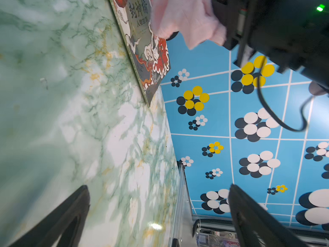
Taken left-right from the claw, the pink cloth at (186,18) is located 1.4 inches to the right.
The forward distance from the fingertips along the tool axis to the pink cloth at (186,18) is 5.4 inches.
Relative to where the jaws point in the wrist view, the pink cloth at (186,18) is 4.1 inches up.
